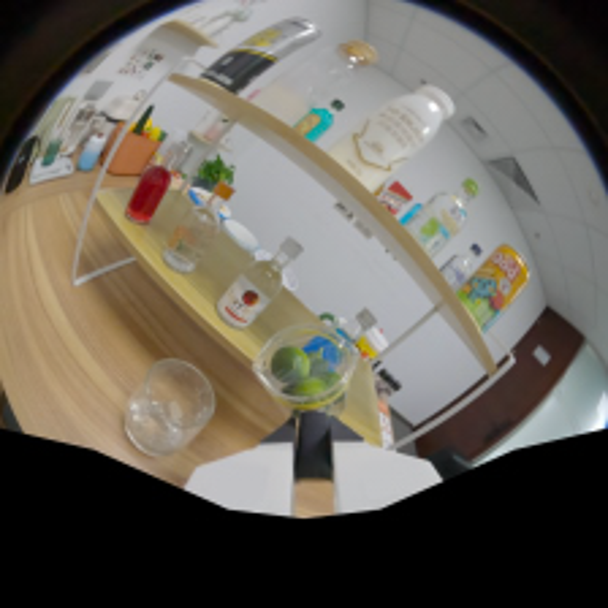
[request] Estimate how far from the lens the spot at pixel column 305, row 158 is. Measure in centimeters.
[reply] About 16.0 cm.
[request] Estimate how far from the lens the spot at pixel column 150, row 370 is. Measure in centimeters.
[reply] About 14.8 cm.
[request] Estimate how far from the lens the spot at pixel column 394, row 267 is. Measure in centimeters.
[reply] About 194.4 cm.
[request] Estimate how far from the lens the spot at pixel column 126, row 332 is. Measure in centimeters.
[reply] About 27.5 cm.
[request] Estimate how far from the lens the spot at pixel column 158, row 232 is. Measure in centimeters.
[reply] About 23.1 cm.
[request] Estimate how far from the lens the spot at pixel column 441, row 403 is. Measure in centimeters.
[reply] About 243.9 cm.
